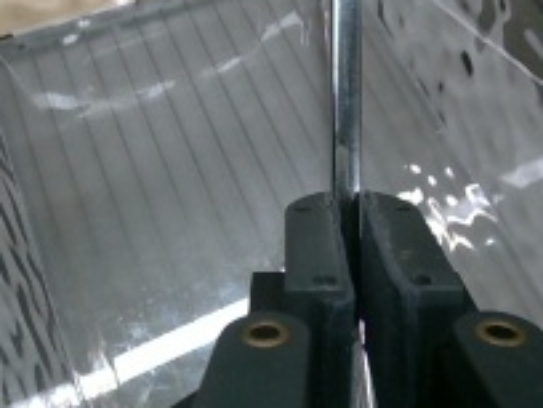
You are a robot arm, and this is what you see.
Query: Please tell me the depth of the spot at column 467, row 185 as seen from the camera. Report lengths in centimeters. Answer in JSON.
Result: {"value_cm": 20.3}
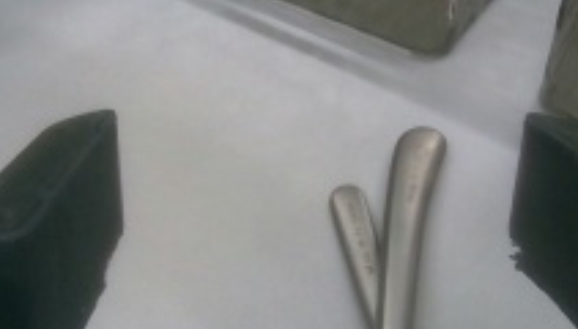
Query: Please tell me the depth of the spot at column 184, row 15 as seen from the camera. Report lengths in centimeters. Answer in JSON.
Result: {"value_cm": 30.3}
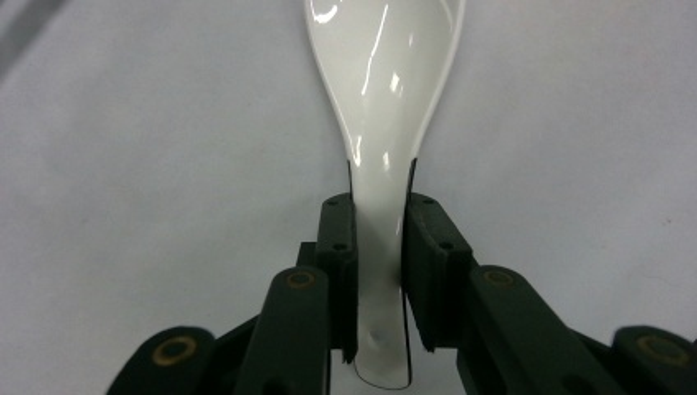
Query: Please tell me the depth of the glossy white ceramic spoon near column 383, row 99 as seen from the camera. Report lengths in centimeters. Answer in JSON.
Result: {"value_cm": 9.2}
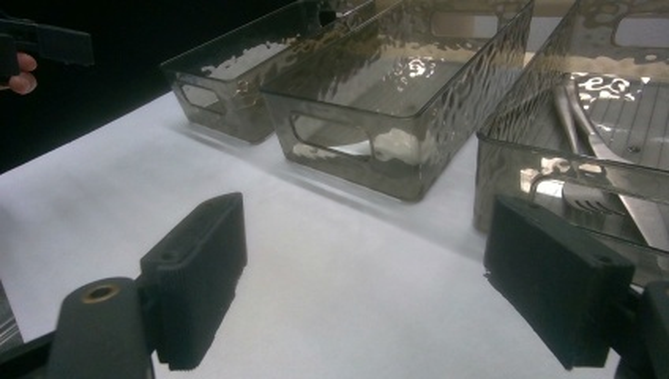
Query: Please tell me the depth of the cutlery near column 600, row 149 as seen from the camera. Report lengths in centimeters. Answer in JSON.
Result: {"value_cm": 26.1}
